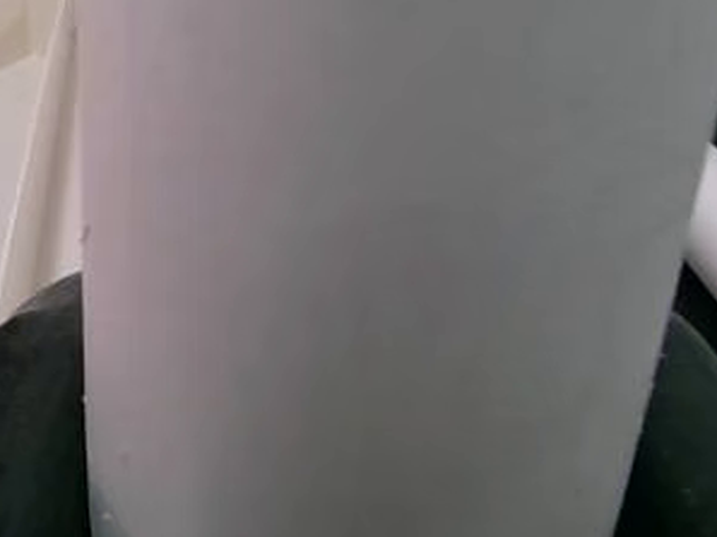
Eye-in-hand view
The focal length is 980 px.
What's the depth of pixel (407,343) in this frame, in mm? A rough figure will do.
52 millimeters

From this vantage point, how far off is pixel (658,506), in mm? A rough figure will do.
62 millimeters

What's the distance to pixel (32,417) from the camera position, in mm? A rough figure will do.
62 millimeters

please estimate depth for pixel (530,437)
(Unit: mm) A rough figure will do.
56 millimeters

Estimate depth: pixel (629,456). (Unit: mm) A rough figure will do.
63 millimeters

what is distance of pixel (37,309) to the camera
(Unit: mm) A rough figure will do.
74 millimeters

